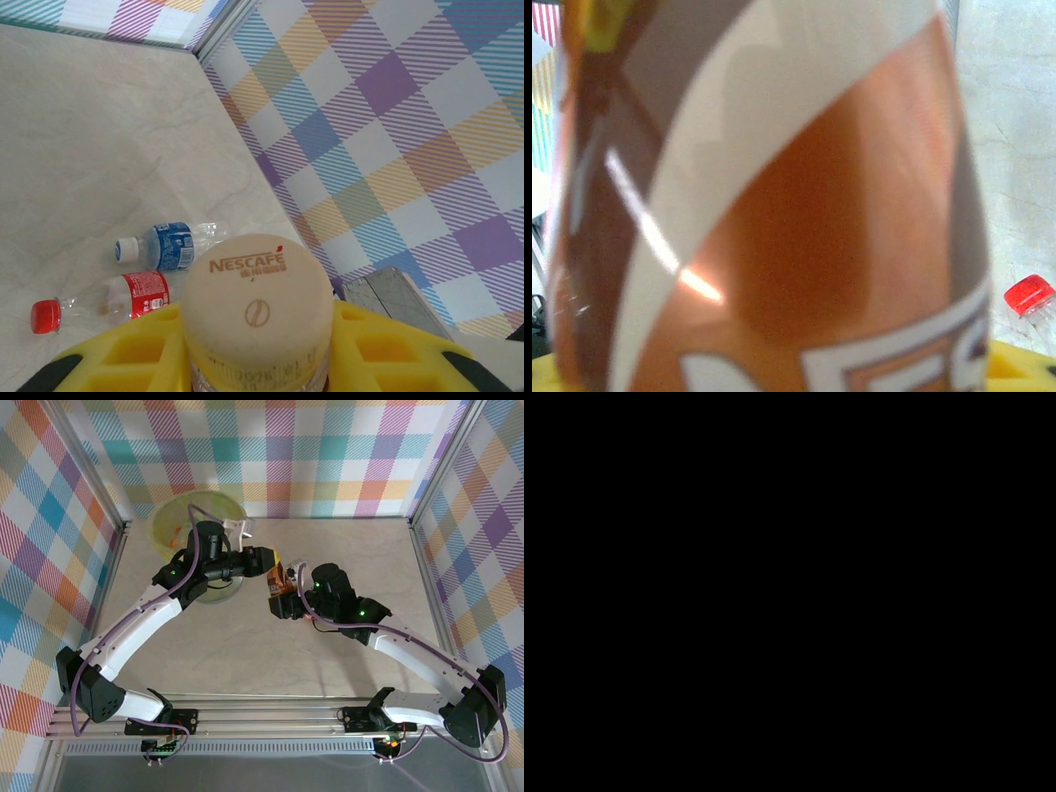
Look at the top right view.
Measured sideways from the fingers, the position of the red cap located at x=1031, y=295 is 172 mm to the right.
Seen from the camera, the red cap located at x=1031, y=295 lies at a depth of 242 mm.
